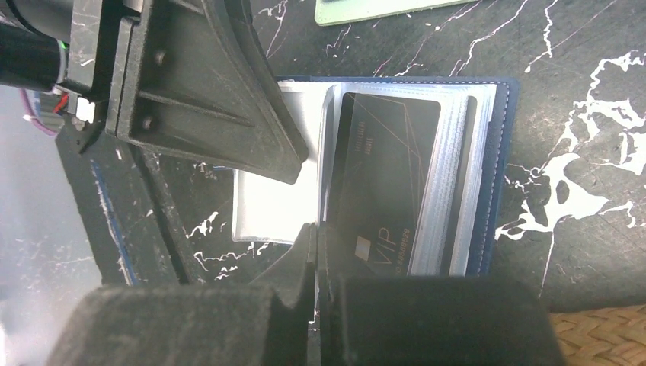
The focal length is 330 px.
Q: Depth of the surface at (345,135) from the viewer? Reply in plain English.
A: Its depth is about 0.161 meters.
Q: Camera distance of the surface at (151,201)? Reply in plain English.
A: That's 0.306 meters.
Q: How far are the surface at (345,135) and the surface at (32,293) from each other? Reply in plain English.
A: About 0.544 meters, straight-line.
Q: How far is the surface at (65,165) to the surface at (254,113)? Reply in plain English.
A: I get 0.363 meters.
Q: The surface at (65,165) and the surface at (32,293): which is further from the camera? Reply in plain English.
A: The surface at (32,293).
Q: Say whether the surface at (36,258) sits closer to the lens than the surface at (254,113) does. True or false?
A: false
